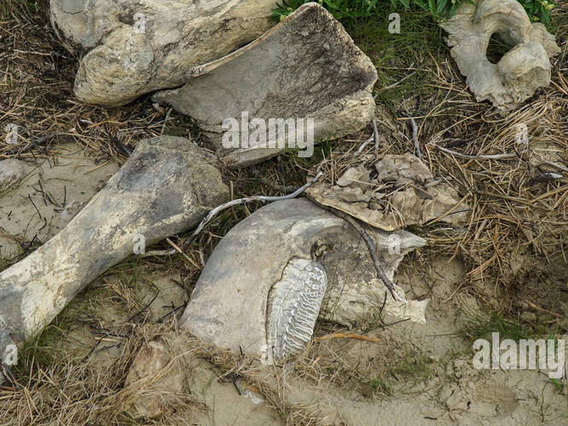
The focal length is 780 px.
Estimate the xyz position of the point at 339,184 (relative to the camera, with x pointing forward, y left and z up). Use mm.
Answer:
(3387, -240, 123)

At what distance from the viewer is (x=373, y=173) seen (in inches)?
137

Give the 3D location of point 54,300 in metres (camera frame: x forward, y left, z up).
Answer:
(3.17, 0.93, -0.35)

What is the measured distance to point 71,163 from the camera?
3792 mm

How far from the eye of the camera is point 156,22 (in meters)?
3.63

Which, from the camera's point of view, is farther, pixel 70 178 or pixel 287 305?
pixel 70 178

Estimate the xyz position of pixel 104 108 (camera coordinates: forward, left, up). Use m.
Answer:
(3.95, 0.92, 0.53)

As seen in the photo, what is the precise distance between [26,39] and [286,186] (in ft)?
5.51

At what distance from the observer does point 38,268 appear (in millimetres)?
3178

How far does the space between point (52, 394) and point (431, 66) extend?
2415 millimetres

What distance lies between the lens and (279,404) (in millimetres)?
2963

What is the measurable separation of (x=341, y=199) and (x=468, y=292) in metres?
0.70

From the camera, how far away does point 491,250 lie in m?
3.51

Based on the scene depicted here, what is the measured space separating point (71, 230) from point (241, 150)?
857 millimetres

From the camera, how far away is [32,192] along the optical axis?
3.67 metres

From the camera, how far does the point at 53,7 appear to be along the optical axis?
12.2 ft

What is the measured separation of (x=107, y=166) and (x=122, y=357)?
108cm

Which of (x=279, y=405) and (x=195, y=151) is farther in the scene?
(x=195, y=151)

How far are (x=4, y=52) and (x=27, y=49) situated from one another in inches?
4.9

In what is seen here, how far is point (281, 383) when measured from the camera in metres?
3.01
